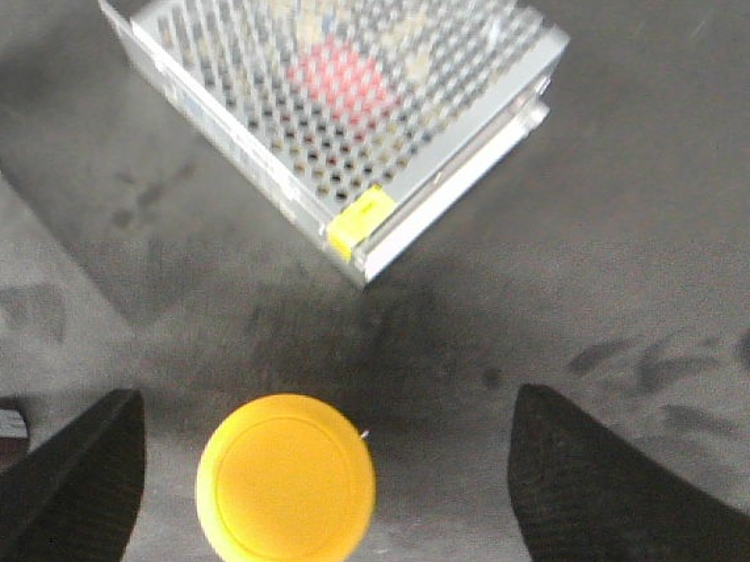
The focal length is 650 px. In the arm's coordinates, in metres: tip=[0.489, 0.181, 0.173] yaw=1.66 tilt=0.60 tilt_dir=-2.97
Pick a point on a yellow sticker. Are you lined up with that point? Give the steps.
Yellow sticker: pixel (353, 225)
Spot straight below the gripper: (335, 432)
Error right in the picture ≈ 0.004 m
Error up in the picture ≈ 0.062 m
Picture right, in the arm's axes = (cos(yaw), sin(yaw)) = (cos(1.66), sin(1.66)) = (-0.089, 0.996)
Picture up, in the arm's axes = (-sin(yaw), cos(yaw)) = (-0.996, -0.089)
Move = error right × picture right + error up × picture up = 0.004 × (-0.089, 0.996) + 0.062 × (-0.996, -0.089) = (-0.062, -0.002) m
New position = tip + move = (0.489, 0.181) + (-0.062, -0.002) = (0.427, 0.179) m
Distance to move = √((-0.062)² + (-0.002)²) = 0.062 m
Lined up (within 0.02 m)? 0.062 ≥ 0.02, so no
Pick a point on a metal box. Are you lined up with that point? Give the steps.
Metal box: pixel (363, 97)
Spot straight below the gripper: (335, 432)
Error right in the picture ≈ 0.006 m
Error up in the picture ≈ 0.106 m
Picture right, in the arm's axes = (cos(yaw), sin(yaw)) = (cos(1.66), sin(1.66)) = (-0.089, 0.996)
Picture up, in the arm's axes = (-sin(yaw), cos(yaw)) = (-0.996, -0.089)
Move = error right × picture right + error up × picture up = 0.006 × (-0.089, 0.996) + 0.106 × (-0.996, -0.089) = (-0.106, -0.003) m
New position = tip + move = (0.489, 0.181) + (-0.106, -0.003) = (0.383, 0.178) m
Distance to move = √((-0.106)² + (-0.003)²) = 0.106 m
Lined up (within 0.02 m)? 0.106 ≥ 0.02, so no
